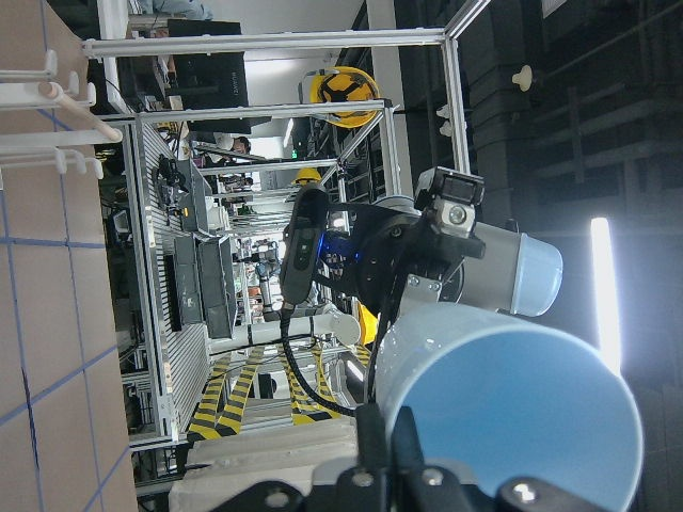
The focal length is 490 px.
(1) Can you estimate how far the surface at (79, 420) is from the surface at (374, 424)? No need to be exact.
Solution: 951 mm
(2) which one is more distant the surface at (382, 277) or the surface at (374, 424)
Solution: the surface at (382, 277)
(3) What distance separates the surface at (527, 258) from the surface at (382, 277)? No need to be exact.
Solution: 178 mm
